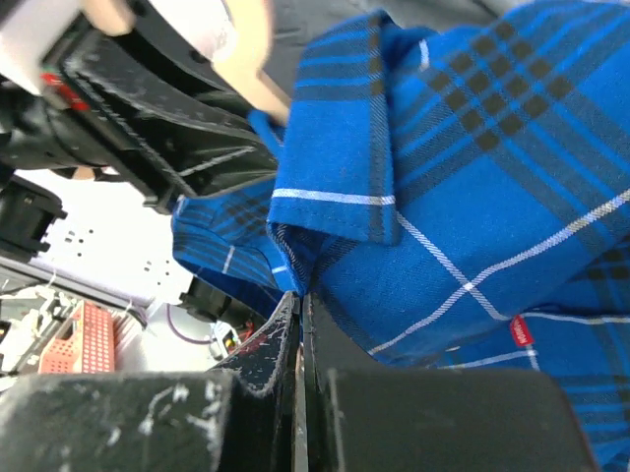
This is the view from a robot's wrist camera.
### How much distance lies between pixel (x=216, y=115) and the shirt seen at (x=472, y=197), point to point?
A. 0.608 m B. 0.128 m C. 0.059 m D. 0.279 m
B

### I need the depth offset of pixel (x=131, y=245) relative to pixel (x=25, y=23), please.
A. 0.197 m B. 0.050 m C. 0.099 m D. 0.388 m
D

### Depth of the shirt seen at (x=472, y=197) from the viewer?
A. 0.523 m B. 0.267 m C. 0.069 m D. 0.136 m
D

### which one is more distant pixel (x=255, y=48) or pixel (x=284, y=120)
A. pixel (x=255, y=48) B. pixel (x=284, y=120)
B

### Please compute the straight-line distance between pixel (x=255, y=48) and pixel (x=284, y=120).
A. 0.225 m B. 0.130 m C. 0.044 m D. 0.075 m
C

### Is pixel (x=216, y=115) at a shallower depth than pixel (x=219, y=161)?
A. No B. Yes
B

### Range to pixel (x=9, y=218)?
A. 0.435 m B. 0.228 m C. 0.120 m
A

